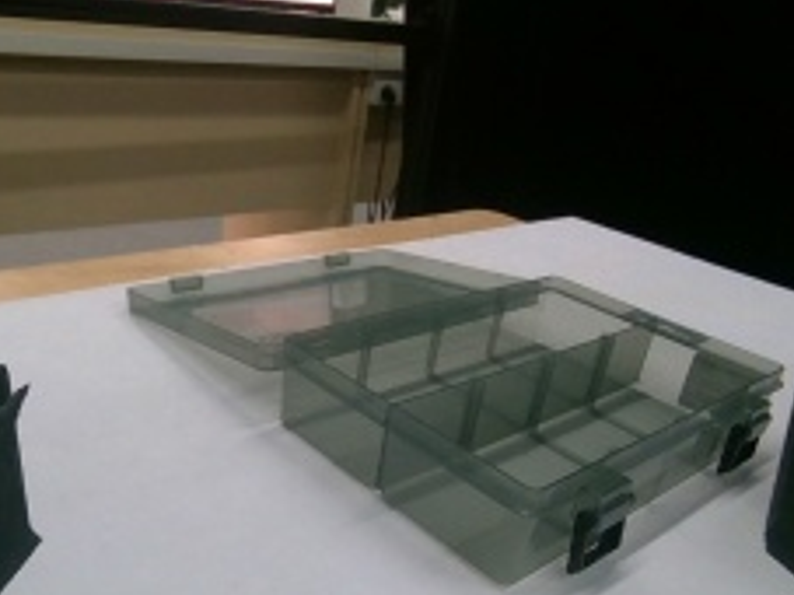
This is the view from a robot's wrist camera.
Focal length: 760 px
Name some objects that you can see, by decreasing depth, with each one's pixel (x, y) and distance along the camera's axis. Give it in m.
1. white power outlet: [383, 89], 1.711 m
2. gray transparent plastic box: [519, 428], 0.345 m

